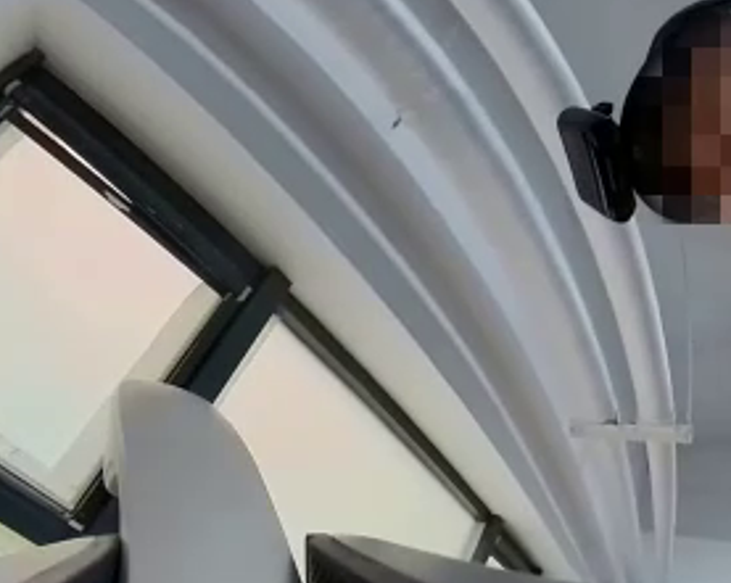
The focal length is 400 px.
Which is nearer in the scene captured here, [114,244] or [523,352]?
[114,244]

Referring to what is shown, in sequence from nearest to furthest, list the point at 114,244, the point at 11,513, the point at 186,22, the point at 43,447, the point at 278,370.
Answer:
the point at 11,513 → the point at 43,447 → the point at 186,22 → the point at 114,244 → the point at 278,370

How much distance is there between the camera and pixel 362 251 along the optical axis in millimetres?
1014

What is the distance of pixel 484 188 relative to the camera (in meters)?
0.934

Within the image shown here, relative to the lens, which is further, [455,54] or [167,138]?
[167,138]

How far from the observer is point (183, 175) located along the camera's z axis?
0.970 meters

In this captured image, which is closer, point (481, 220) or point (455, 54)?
point (455, 54)

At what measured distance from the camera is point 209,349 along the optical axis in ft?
3.158

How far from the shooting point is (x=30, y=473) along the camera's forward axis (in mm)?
637

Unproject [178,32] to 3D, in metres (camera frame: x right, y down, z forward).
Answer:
(-0.375, -0.607, 0.768)

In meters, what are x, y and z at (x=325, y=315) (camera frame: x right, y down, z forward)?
(-0.116, 0.071, 1.221)

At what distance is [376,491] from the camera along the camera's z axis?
1.382 meters

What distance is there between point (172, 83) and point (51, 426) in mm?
846

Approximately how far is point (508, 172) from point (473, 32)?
0.290 m

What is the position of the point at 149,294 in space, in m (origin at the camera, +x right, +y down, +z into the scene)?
(-0.559, -0.003, 0.942)

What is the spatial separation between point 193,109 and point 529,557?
257.2cm

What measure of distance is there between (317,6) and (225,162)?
386mm

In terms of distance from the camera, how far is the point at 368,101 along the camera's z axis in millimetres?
886

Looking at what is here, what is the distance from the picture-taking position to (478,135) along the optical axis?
0.861m

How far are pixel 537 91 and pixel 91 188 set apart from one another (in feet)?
3.401

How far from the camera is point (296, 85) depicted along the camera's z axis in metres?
0.922

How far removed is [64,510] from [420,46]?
1263 millimetres

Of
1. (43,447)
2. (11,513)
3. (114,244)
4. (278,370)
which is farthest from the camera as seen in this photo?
(278,370)
